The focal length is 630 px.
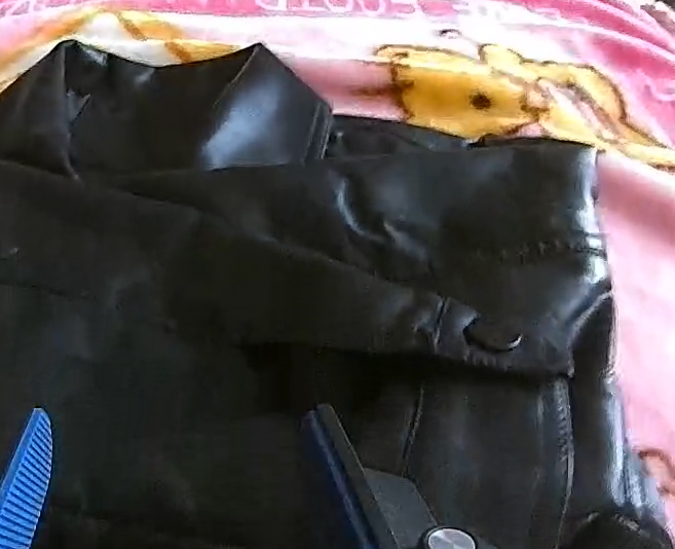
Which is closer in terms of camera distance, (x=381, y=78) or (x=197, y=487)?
(x=197, y=487)

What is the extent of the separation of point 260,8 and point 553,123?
0.858 feet

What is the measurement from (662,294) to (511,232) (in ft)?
0.344

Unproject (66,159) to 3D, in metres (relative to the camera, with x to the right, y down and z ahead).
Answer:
(-0.127, -0.055, 0.276)

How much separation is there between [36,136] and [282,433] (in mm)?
208

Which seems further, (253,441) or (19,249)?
(19,249)

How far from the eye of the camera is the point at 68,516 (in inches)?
6.20

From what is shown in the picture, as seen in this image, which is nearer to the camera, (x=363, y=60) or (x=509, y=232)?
(x=509, y=232)

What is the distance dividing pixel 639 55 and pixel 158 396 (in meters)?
0.505

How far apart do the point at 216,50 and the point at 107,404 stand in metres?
0.286

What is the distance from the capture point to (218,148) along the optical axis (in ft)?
0.925

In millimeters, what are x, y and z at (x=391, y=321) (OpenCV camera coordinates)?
(17, 14, 195)

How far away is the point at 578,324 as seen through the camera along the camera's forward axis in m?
0.220

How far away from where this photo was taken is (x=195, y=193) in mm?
250

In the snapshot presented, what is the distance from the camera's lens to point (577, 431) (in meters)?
0.188

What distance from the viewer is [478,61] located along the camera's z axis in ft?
1.465

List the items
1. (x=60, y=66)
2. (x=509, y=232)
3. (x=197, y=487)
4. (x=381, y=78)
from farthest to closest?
(x=381, y=78)
(x=60, y=66)
(x=509, y=232)
(x=197, y=487)

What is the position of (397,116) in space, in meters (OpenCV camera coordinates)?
(0.039, -0.095, 0.376)

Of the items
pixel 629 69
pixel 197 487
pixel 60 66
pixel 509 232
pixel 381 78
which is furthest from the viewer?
pixel 629 69

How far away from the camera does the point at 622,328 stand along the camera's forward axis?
266 millimetres

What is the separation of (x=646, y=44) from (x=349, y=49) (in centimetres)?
29.1

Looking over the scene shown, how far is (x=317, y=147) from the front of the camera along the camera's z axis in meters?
0.311

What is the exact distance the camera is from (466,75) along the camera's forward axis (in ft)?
1.300
